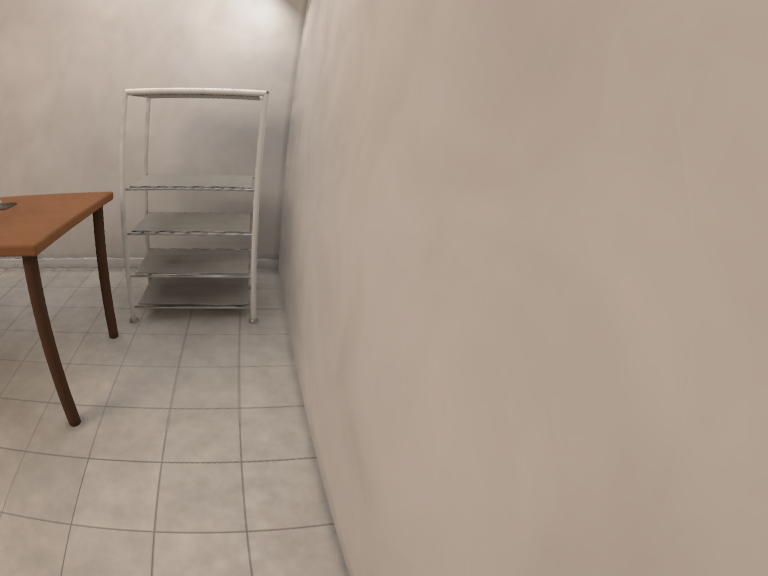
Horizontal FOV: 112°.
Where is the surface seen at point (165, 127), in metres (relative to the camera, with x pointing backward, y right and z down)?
(-2.257, -1.497, -1.100)

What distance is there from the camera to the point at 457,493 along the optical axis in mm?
414

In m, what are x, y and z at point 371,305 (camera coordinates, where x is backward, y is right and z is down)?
(-0.727, -0.023, 0.032)

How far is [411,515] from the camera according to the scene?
536 mm

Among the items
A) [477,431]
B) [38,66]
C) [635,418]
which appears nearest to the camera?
[635,418]

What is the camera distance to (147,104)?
185.4 cm

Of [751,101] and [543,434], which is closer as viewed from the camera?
[751,101]

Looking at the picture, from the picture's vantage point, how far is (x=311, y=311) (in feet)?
4.568

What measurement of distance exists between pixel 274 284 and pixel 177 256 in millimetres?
736

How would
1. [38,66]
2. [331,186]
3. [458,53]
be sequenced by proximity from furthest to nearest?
[38,66] → [331,186] → [458,53]

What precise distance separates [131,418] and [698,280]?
5.686 ft

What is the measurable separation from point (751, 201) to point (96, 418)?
184.4 cm

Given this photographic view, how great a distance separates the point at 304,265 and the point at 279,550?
41.90 inches

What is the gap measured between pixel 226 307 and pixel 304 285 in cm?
78.6

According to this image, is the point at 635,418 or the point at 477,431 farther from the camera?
the point at 477,431

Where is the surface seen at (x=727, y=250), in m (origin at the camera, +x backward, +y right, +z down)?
(-0.151, 0.181, -0.020)

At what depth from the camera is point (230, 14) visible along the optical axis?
2061mm

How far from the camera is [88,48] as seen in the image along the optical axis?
5.921 ft

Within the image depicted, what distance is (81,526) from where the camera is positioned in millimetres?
815

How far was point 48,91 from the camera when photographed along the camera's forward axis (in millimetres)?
1811

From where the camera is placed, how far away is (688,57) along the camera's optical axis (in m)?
0.155

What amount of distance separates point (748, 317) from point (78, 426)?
1826 millimetres

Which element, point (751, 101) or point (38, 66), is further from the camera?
point (38, 66)
